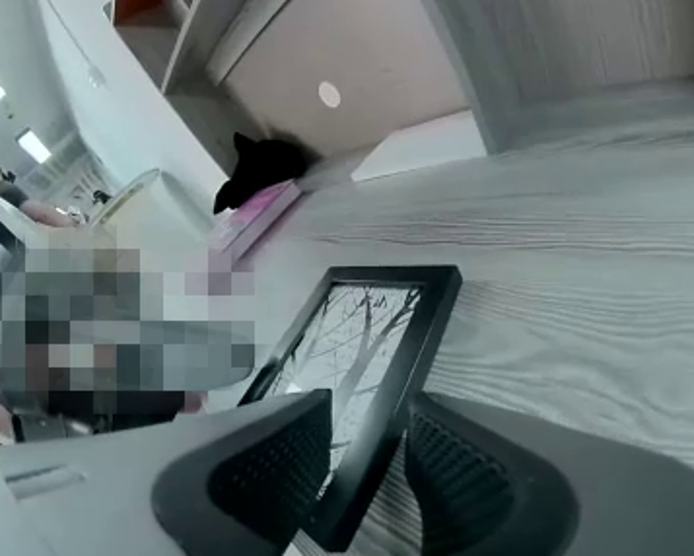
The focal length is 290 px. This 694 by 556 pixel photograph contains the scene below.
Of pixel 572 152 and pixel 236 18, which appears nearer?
pixel 572 152

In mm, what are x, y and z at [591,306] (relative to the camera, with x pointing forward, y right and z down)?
(110, 112, 15)

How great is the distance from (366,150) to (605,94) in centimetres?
36.3

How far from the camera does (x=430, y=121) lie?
372 mm

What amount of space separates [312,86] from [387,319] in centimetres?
47.9

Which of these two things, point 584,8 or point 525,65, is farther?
point 525,65

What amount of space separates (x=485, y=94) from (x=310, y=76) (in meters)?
0.355

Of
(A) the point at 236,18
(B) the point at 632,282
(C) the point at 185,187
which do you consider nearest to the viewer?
(B) the point at 632,282

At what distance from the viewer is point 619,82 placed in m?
0.191

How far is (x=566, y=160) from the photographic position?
0.179 m

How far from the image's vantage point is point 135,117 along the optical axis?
1.159m

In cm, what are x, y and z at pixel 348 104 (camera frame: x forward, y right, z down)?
(45.0, -0.1, -29.7)

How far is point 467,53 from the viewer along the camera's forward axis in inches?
7.60

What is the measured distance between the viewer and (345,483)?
0.114 m

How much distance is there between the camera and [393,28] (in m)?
0.300

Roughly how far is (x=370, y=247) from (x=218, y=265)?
0.895ft

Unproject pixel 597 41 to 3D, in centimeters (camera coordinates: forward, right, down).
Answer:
(17.6, 24.9, -23.4)

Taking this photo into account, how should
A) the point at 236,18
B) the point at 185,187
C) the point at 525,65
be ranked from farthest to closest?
the point at 185,187, the point at 236,18, the point at 525,65

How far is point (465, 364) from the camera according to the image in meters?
0.132

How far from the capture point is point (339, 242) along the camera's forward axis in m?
0.295

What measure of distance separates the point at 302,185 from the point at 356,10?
1.038ft

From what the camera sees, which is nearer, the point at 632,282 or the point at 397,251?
the point at 632,282

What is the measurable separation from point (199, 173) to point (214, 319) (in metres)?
1.091
